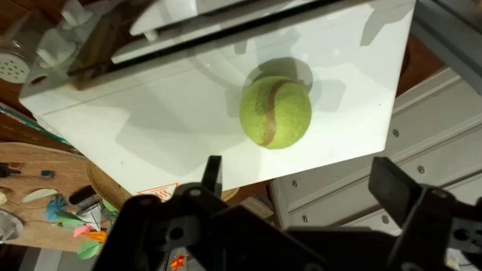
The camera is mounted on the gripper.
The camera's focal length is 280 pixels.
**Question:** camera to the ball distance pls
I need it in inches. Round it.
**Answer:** 9

